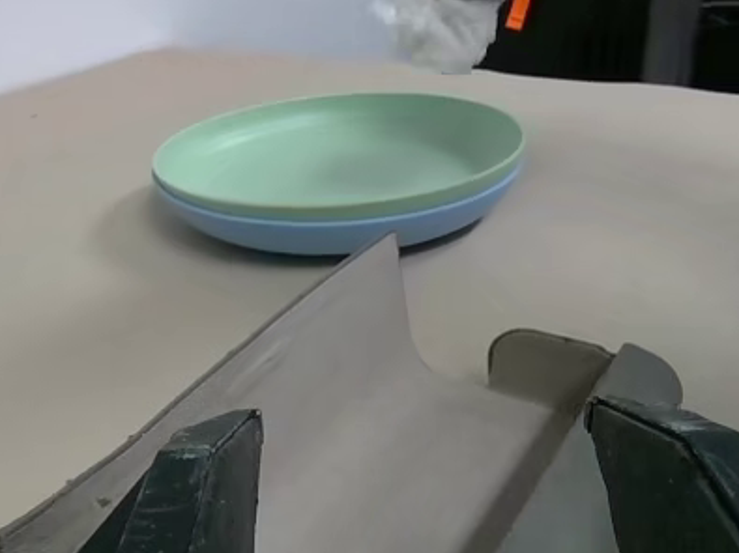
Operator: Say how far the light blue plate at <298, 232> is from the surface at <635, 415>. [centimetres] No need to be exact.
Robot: 23 cm
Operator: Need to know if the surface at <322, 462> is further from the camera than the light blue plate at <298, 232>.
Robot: No
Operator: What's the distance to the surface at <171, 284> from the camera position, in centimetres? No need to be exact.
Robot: 32 cm
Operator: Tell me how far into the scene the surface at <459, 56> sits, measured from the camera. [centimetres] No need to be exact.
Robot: 33 cm
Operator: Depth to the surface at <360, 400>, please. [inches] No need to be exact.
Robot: 9 in
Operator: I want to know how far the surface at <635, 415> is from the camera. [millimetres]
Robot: 91 mm
